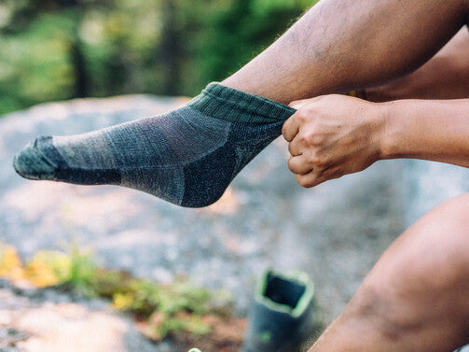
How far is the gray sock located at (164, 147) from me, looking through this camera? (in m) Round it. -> around 0.82m
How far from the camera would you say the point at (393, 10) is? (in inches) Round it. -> around 32in
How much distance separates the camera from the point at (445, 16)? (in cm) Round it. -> around 81cm
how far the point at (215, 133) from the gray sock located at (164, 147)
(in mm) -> around 61mm
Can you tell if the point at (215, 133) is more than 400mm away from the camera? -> yes
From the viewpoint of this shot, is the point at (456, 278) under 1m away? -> yes
